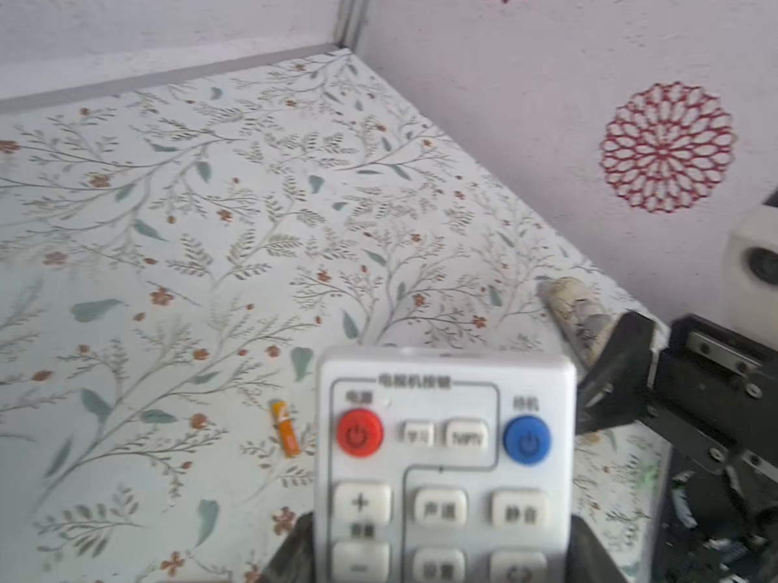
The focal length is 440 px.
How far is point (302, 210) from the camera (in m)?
0.492
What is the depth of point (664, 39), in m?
0.559
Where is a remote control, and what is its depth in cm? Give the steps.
Location: (443, 468)
Endpoints: (315, 517), (570, 520)
Apparent span = √((570 − 315)² + (520 − 517)²) = 255 px
Real span ≈ 4.7 cm
Distance = focal length × real span / apparent span = 440 × 4.7 / 255 = 8.1 cm
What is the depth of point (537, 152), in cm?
71.0
